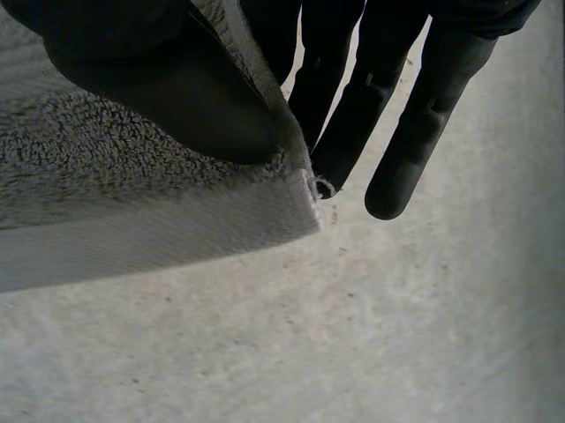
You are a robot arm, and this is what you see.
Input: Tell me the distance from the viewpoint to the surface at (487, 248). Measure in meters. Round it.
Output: Roughly 0.96m from the viewpoint.
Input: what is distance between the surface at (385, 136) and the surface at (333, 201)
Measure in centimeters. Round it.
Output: Somewhere around 19cm.
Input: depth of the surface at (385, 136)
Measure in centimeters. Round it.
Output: Somewhere near 74cm.
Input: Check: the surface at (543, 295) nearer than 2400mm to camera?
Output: yes
